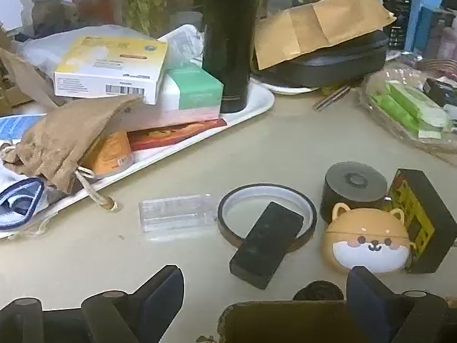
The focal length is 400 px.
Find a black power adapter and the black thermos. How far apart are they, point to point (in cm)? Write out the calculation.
Black power adapter: at (423, 218), depth ≈ 30.6 cm
Black thermos: at (230, 17), depth ≈ 44.7 cm
Gap in the image plane ≈ 28.3 cm
Depth gap = 44.7 − 30.6 = 14.1 cm
Straight-line distance = √(gap in the image plane² + depth gap²) = √(28.3² + 14.1²) = 31.6 cm
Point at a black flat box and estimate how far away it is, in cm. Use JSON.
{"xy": [266, 235], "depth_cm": 31.1}
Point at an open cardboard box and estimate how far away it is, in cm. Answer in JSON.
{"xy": [295, 340], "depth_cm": 21.7}
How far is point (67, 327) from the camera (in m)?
0.085
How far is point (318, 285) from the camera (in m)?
0.279
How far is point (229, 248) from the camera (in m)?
0.334
